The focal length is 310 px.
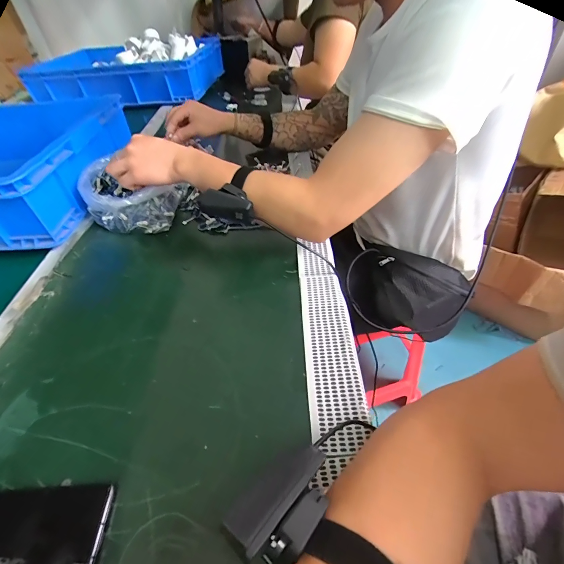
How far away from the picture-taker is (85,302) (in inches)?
16.40

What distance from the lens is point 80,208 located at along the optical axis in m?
0.550

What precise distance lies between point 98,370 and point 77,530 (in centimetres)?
24.9

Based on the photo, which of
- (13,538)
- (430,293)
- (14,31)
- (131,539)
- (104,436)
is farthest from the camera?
(14,31)

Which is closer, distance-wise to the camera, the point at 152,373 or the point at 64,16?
the point at 152,373

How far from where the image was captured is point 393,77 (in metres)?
0.344

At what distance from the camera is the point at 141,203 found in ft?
1.755

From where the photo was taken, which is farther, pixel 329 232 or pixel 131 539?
pixel 329 232

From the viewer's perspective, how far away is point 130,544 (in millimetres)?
238

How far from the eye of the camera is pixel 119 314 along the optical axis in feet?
1.315

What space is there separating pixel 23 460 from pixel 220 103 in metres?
1.132

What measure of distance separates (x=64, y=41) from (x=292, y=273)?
6.616ft

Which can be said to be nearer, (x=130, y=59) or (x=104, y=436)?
(x=104, y=436)

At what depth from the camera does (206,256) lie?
497 millimetres

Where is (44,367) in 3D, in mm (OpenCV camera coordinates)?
(-266, 96, 349)

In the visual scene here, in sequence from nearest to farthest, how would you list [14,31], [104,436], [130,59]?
[104,436] < [130,59] < [14,31]

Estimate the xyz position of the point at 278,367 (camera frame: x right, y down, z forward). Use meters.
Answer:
(-0.003, 0.091, 0.334)

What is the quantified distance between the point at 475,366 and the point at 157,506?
3.915 feet

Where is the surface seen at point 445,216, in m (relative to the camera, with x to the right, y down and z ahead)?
(0.259, -0.104, 0.495)

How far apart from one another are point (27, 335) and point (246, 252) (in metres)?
0.300

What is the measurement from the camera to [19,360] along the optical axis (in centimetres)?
35.3

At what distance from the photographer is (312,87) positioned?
0.874 meters

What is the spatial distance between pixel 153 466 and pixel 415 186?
1.497ft
